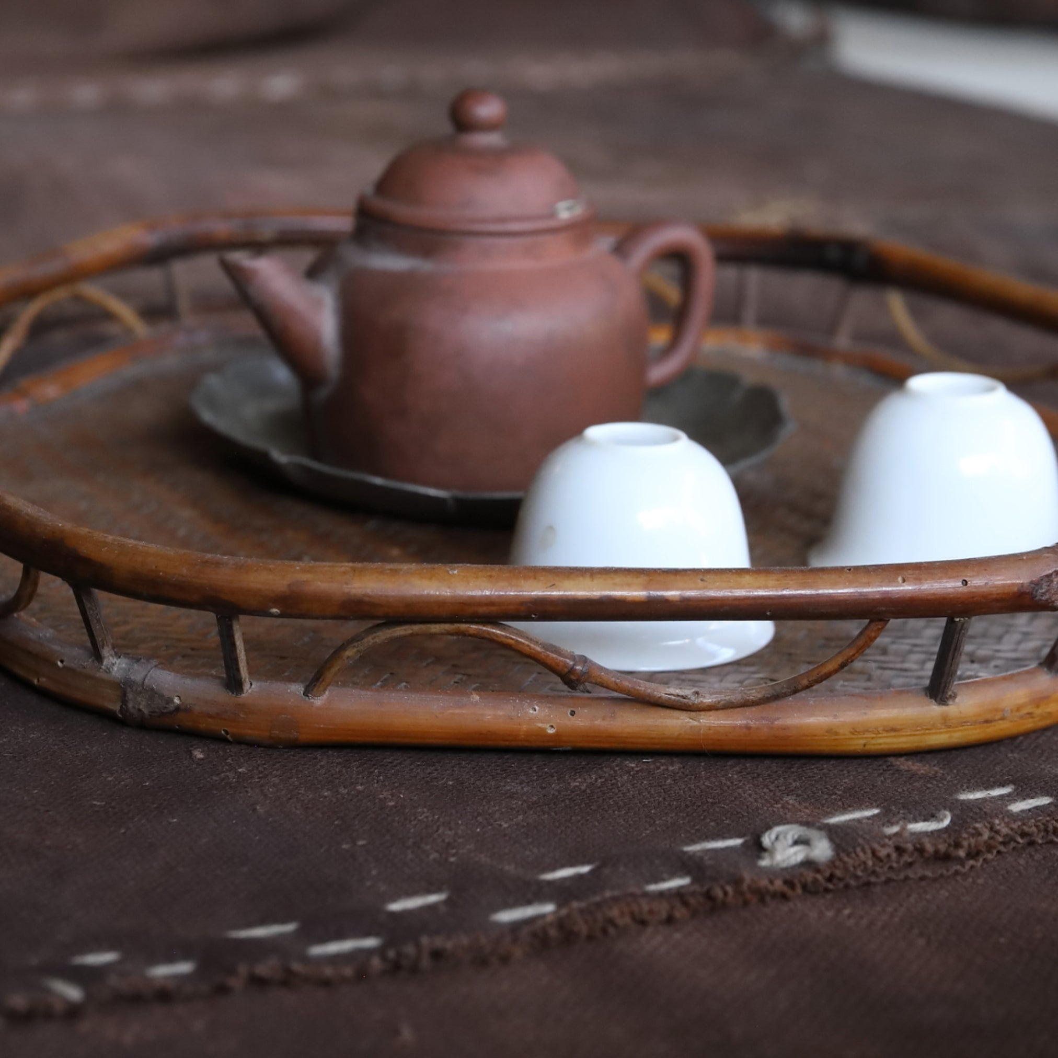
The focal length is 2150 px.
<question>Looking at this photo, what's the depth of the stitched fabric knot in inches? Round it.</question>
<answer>About 16in.</answer>
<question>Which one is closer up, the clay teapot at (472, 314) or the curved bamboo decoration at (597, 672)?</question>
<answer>The curved bamboo decoration.</answer>
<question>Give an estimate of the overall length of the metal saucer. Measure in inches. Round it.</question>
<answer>About 6in.</answer>
